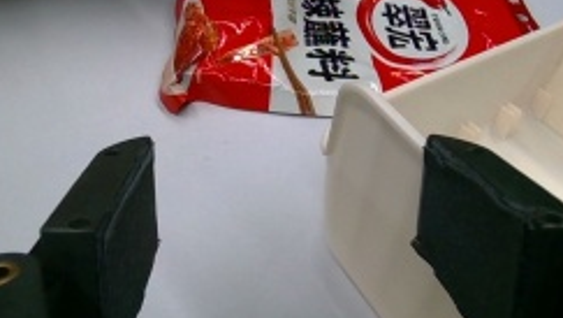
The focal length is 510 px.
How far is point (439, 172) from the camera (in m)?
0.09
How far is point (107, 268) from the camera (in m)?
0.07
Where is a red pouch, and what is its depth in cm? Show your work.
Position in the image: (295, 29)
Opposite edges: (176, 27), (532, 22)
Apparent size = √((532 - 176)² + (27 - 22)²) = 356 px
Physical size ≈ 20.8 cm
Depth = focal length · physical size / apparent size = 510 · 20.8 / 356 = 29.8 cm
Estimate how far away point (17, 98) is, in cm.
26.4
